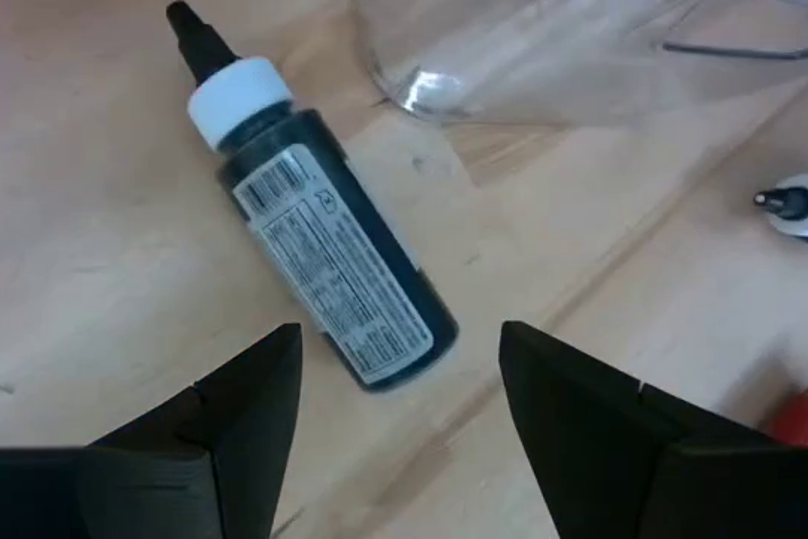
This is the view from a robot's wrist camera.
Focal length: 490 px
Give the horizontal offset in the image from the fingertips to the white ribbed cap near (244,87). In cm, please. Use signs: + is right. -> -4.2
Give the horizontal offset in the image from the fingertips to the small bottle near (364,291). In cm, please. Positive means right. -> -1.1
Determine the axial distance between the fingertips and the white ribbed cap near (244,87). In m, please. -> 0.038
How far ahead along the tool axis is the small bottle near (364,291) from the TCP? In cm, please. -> 2.0
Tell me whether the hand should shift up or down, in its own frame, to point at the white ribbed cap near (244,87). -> up
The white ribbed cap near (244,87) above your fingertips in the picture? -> yes
